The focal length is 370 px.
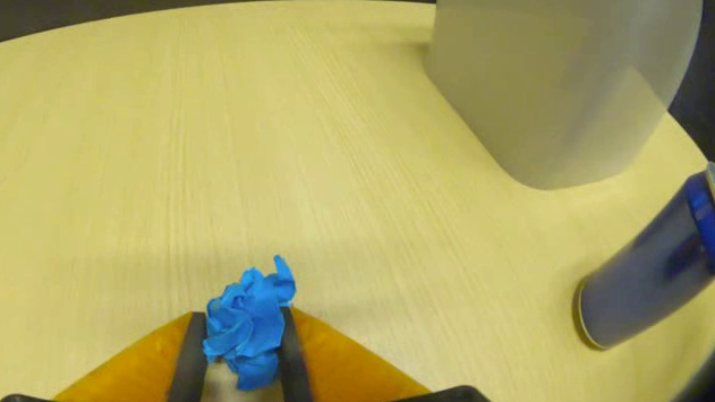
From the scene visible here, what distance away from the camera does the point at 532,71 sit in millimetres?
211

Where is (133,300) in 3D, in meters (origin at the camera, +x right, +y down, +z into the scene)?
(-0.103, 0.059, 0.145)

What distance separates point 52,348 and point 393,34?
0.457 m

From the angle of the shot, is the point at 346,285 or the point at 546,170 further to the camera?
the point at 546,170

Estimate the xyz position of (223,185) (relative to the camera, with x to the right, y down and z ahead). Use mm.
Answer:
(-79, -10, 203)

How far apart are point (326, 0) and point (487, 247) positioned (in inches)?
17.41

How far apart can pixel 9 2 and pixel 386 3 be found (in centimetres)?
57.6

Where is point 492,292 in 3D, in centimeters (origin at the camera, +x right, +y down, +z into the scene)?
(8.0, 5.8, 19.1)

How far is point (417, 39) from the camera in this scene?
0.396 meters

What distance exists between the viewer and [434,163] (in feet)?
0.822

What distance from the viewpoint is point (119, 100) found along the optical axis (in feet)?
0.779

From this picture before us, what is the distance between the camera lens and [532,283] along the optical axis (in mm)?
199

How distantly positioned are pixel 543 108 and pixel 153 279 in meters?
0.259

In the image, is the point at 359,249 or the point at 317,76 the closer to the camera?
the point at 359,249

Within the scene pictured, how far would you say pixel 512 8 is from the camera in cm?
20.3

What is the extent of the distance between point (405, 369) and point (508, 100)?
20.5 centimetres

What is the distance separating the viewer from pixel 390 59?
13.65 inches

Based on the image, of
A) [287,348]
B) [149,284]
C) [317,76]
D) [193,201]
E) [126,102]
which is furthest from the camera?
[317,76]

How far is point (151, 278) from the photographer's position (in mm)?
155

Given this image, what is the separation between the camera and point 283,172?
0.719 feet

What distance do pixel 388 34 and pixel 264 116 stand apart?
234 millimetres

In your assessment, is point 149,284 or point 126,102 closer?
point 149,284

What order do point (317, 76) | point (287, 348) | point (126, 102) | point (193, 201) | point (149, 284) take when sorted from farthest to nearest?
point (317, 76), point (126, 102), point (193, 201), point (149, 284), point (287, 348)
